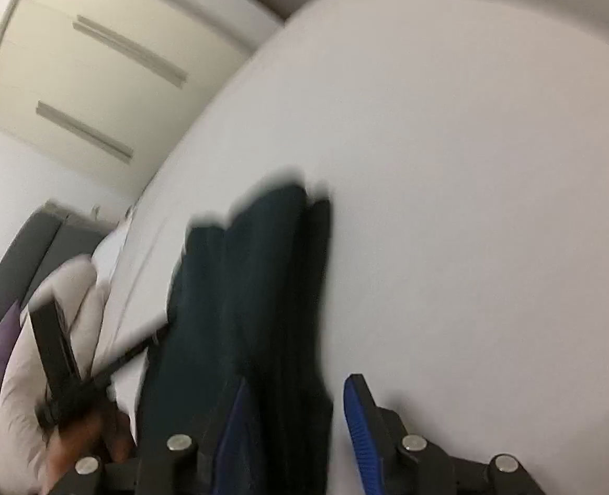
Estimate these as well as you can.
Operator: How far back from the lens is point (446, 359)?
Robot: Around 0.121 m.
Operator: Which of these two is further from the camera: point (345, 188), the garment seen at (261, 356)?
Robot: Point (345, 188).
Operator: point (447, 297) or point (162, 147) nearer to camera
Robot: Point (447, 297).
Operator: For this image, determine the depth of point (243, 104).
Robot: Around 0.705 m.
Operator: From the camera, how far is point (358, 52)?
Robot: Around 0.362 m.
